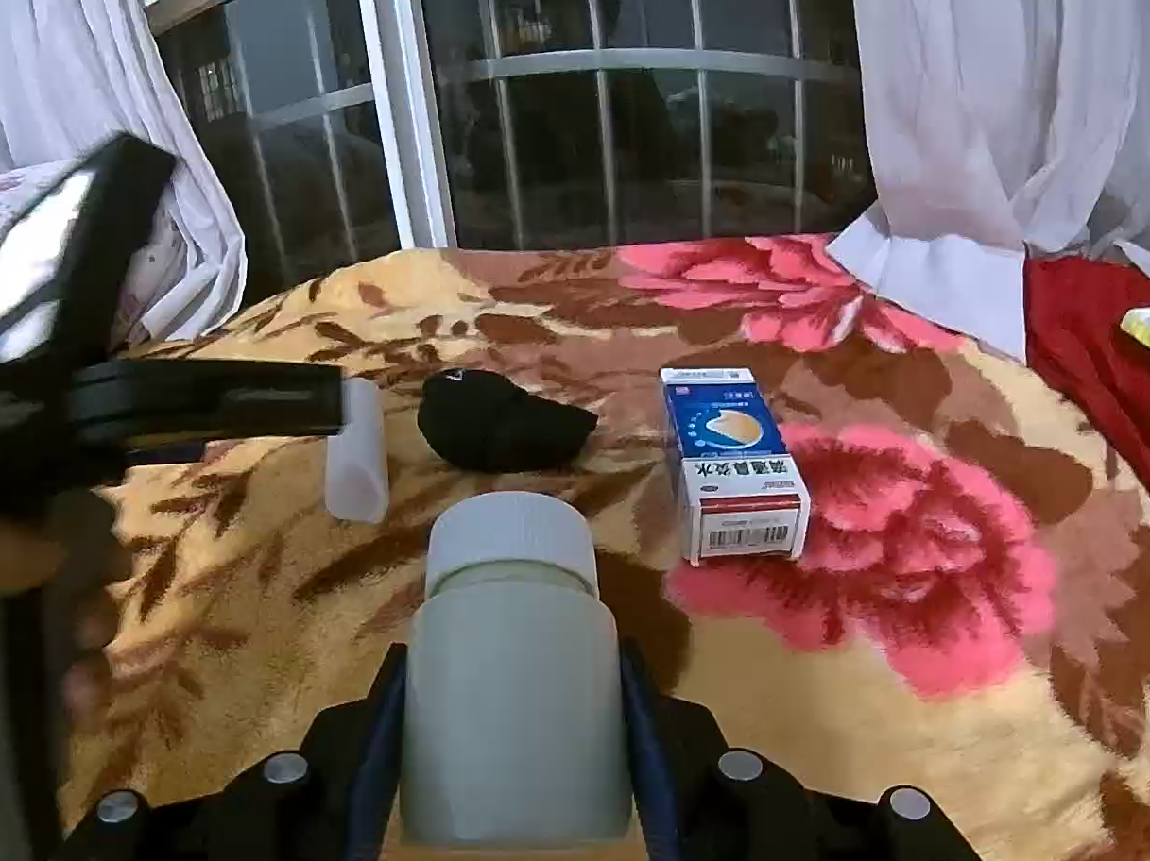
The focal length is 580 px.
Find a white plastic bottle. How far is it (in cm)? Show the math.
Location: (511, 666)
Edge pixels: (406, 674), (621, 667)
Apparent size = sqrt((621 - 406)**2 + (674 - 667)**2) = 215 px
Actual size ~ 3.9 cm
Distance = focal length * actual size / apparent size = 580 * 3.9 / 215 = 10.5 cm
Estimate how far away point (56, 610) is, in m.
0.120
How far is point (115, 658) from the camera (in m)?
0.227
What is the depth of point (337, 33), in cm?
47.7
